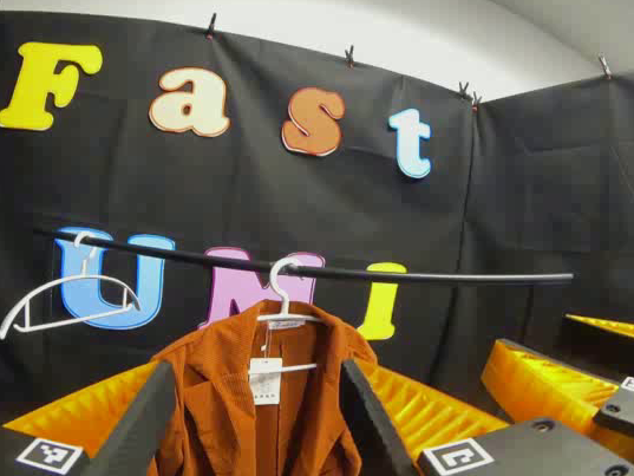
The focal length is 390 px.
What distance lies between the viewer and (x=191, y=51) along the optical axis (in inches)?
39.10

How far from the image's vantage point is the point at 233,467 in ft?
1.517

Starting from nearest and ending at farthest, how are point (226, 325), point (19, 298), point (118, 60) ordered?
point (226, 325), point (19, 298), point (118, 60)

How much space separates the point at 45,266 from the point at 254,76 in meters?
0.905

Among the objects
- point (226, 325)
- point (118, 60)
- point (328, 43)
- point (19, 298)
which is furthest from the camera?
point (328, 43)

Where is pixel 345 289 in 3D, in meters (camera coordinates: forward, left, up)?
(1.164, -0.090, -0.184)

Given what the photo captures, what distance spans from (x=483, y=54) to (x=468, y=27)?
0.207m

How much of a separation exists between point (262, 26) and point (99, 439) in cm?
136.8

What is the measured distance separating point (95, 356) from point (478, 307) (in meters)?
1.229

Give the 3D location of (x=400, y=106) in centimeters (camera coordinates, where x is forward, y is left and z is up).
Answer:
(123.4, -30.9, 51.0)

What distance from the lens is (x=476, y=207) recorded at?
4.232ft

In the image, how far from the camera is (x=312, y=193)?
1128mm

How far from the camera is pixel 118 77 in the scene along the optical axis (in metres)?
0.904

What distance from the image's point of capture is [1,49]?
2.409 feet

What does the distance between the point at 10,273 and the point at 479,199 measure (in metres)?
1.540

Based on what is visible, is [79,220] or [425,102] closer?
[79,220]

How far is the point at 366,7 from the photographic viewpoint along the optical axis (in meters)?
1.548

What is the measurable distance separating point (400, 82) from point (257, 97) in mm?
539

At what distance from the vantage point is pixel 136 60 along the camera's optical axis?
925 mm

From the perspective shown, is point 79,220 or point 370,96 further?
point 370,96

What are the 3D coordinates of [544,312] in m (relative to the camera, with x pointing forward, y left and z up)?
(0.958, -0.680, -0.268)

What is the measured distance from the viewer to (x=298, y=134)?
1.110 metres
